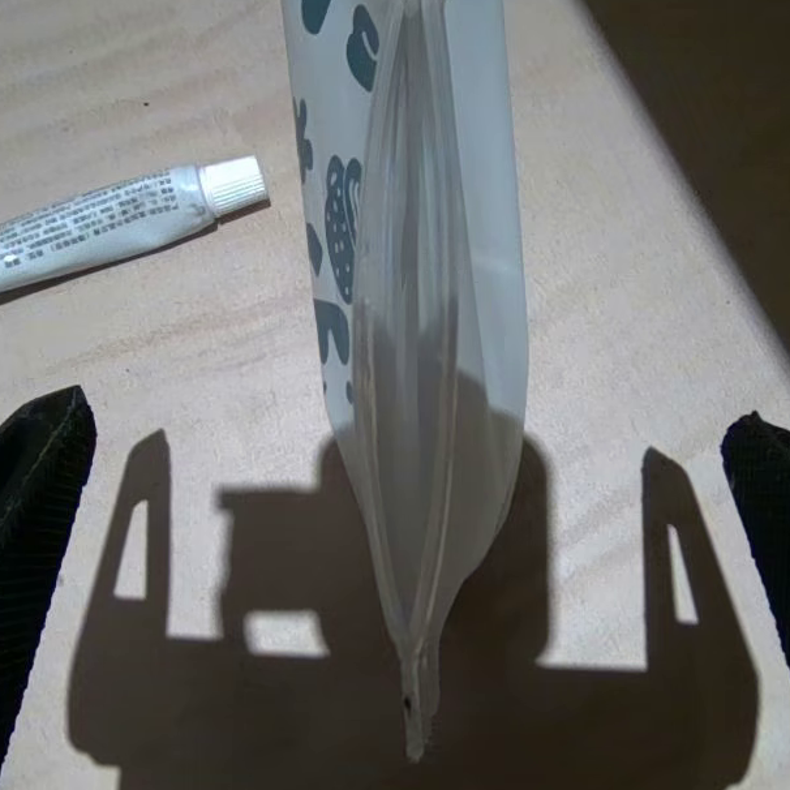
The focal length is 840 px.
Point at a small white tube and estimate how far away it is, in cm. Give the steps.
Pixel: (149, 211)
Opposite edges: (75, 196), (95, 267)
Apparent span = √((95 - 75)² + (267 - 196)²) = 74 px
Actual span ≈ 1.4 cm
Distance = focal length × actual span / apparent span = 840 × 1.4 / 74 = 15.9 cm
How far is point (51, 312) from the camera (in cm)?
17.9
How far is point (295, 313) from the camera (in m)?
0.177
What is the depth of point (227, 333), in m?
0.177
